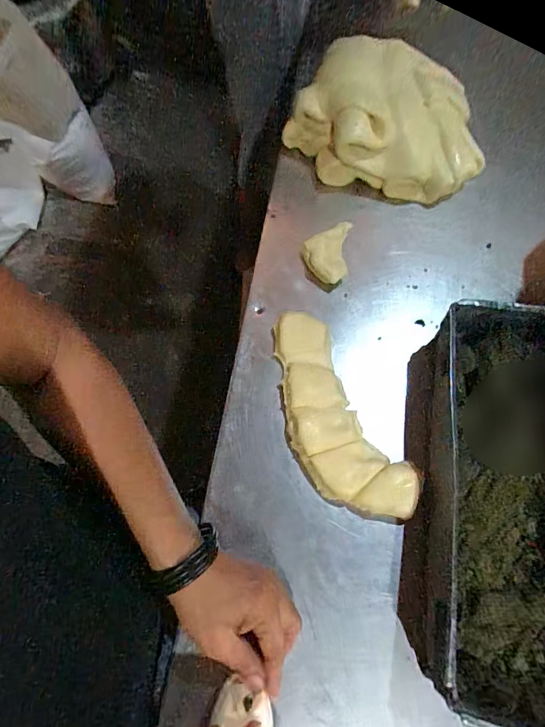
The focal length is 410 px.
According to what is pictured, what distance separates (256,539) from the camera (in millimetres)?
394

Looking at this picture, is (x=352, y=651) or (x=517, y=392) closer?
(x=352, y=651)

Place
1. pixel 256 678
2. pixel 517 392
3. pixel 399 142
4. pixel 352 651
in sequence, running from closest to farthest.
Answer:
pixel 256 678, pixel 352 651, pixel 517 392, pixel 399 142

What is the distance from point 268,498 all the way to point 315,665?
143mm

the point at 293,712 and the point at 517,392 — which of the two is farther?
the point at 517,392

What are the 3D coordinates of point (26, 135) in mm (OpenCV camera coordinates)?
(-904, -837, 1503)

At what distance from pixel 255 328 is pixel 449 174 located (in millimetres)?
325

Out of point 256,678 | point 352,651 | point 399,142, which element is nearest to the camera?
point 256,678

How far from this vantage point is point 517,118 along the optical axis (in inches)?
24.31

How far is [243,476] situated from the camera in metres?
0.415

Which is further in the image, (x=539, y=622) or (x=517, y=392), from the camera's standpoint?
(x=517, y=392)

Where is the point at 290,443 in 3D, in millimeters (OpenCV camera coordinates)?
(19, 83, 422)

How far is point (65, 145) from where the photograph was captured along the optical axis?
1461 millimetres

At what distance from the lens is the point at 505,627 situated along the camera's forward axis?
33.5 centimetres

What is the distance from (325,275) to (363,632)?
0.375 m

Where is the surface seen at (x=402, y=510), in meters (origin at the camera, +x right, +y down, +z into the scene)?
(0.124, 0.141, 0.390)

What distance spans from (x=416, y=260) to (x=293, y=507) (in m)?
0.333

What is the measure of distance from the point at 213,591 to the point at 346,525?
0.477ft

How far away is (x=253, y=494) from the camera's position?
0.409 meters

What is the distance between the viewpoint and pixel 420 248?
1.712ft

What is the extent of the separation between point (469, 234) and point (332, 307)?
212 mm

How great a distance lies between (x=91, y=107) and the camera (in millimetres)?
1479

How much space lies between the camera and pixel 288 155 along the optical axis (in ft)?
1.944
